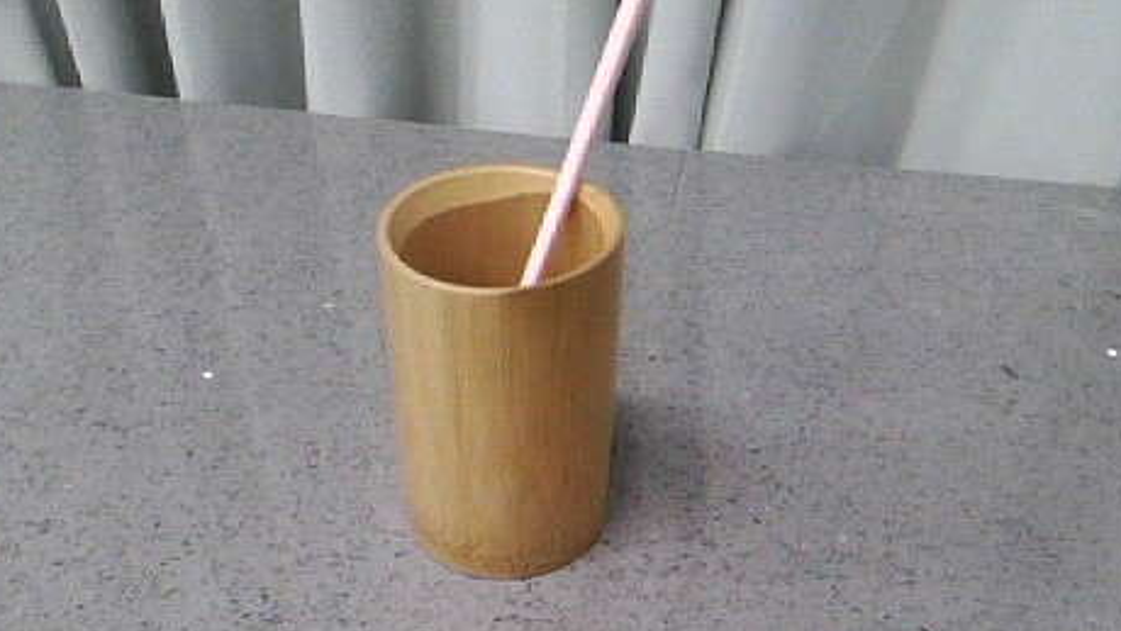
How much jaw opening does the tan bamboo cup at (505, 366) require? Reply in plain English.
Just about 2.9 inches.
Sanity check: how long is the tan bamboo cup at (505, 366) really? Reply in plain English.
I'd say 5.8 inches.
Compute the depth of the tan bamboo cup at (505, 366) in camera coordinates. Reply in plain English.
Somewhere near 14.8 inches.
